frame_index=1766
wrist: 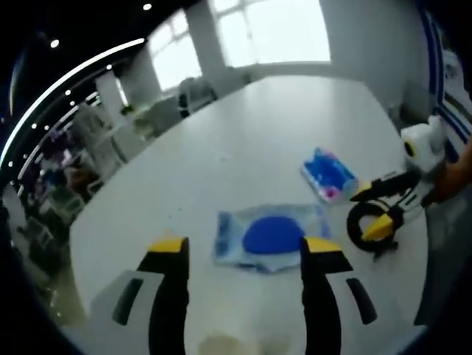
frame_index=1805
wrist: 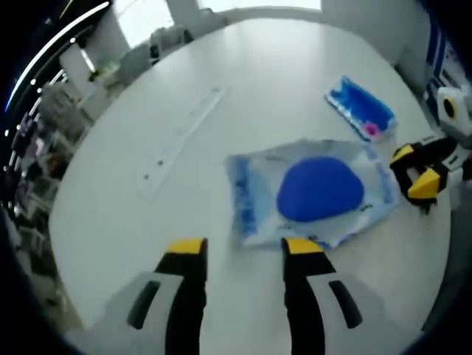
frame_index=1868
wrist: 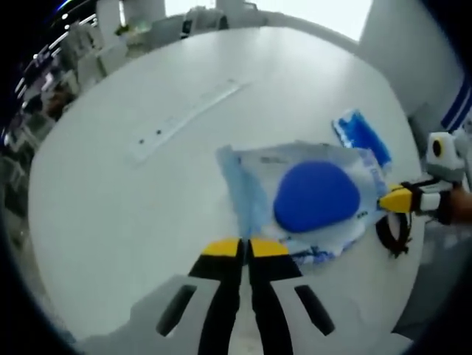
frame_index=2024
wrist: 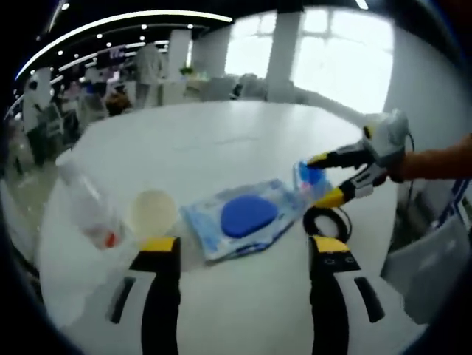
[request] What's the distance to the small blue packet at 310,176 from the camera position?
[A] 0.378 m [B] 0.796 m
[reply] A
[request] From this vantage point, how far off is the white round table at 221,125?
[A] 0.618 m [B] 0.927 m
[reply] A
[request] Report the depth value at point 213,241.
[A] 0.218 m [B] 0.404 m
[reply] A
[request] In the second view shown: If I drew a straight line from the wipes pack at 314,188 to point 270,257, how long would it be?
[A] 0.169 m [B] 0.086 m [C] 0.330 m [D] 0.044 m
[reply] B
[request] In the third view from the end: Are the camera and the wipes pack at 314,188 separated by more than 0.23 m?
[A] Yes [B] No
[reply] B
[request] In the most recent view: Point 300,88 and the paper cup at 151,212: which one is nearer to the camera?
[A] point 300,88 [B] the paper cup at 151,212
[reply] B
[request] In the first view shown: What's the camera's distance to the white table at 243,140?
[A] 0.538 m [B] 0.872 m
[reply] A
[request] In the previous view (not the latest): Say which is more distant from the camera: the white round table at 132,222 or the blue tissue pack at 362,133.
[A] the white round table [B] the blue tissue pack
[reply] B
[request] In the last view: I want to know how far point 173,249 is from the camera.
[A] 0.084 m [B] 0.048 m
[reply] A
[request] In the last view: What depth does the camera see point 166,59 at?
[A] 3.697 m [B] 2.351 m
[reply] A
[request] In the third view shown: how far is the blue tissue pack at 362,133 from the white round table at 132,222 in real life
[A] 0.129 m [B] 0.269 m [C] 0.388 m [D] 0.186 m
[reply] C
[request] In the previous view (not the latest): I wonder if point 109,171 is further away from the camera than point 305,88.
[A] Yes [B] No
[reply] B
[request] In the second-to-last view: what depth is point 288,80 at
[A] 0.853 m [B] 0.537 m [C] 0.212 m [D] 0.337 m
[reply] D
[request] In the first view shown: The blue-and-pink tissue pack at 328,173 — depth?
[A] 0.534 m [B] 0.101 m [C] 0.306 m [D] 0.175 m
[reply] C
